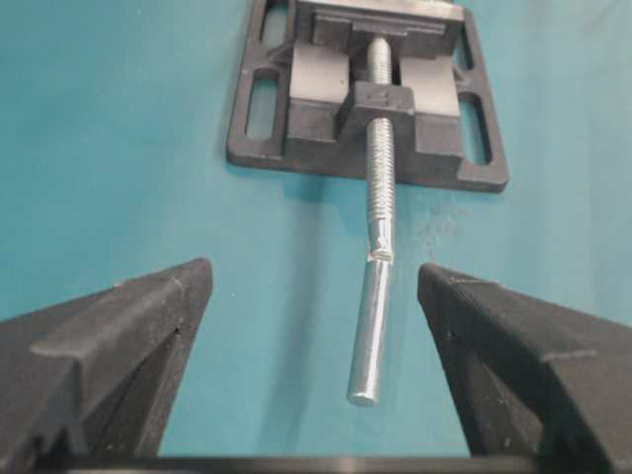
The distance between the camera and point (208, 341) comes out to 29.1 centimetres.
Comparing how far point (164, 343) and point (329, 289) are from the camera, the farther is point (329, 289).
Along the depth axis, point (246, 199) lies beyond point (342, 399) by 6.6 centimetres.
